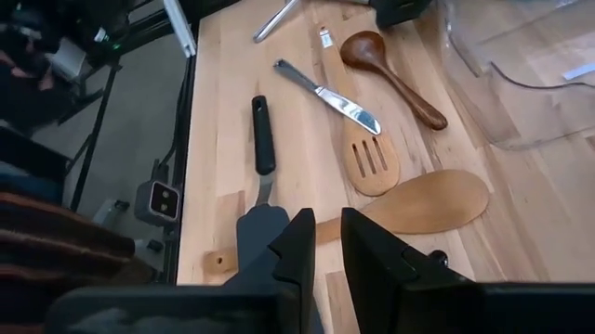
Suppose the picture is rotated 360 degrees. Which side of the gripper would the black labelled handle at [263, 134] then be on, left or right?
Left.

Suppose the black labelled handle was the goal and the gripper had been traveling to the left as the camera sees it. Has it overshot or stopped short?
Stopped short.

